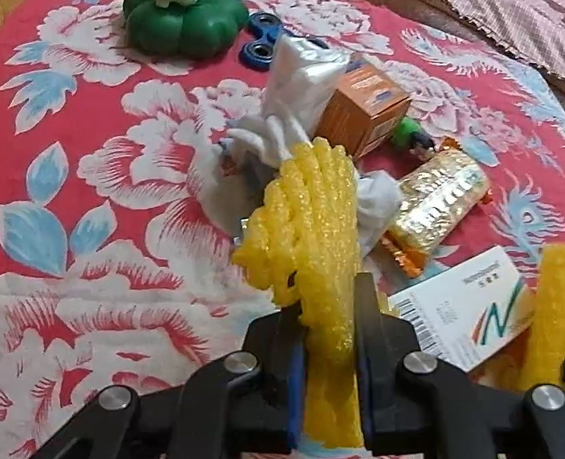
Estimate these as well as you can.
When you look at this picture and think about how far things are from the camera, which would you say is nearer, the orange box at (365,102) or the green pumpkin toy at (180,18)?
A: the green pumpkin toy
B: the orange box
B
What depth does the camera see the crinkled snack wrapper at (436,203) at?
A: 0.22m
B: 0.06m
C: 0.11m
A
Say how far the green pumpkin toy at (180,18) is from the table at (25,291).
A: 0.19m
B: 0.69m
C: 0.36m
A
